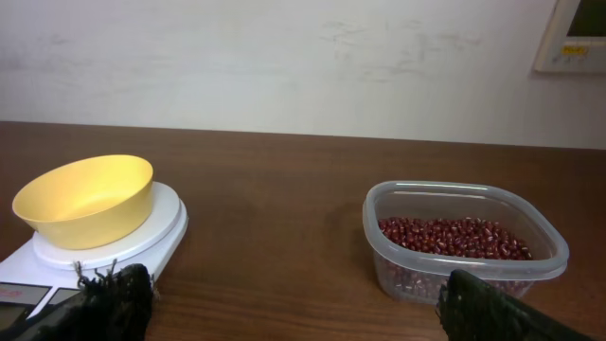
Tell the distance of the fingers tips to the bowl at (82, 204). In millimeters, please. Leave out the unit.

347

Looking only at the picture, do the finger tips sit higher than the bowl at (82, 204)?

no

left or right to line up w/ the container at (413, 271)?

right

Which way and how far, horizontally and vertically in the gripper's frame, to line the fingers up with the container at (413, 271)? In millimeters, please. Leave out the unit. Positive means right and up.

[92, -108]

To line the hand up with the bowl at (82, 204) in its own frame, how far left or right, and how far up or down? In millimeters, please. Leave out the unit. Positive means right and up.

[-246, -106]

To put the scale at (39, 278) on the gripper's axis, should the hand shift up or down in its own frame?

down

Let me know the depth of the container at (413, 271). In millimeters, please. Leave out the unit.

250

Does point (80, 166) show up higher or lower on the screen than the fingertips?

higher

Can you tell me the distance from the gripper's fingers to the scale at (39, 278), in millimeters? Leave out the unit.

308

